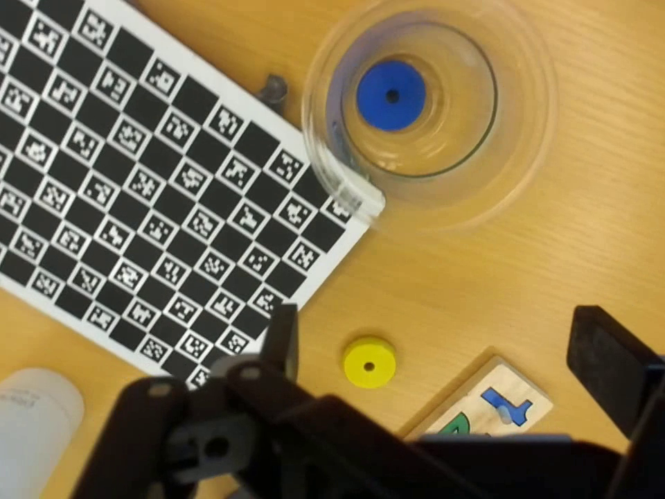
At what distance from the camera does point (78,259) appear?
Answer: 31.9 centimetres.
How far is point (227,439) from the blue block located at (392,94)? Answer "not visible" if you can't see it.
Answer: 21.8 centimetres.
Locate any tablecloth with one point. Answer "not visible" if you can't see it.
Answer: not visible
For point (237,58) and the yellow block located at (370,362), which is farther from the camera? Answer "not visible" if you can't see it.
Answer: The yellow block located at (370,362).
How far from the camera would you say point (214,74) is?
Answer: 27.0 centimetres.
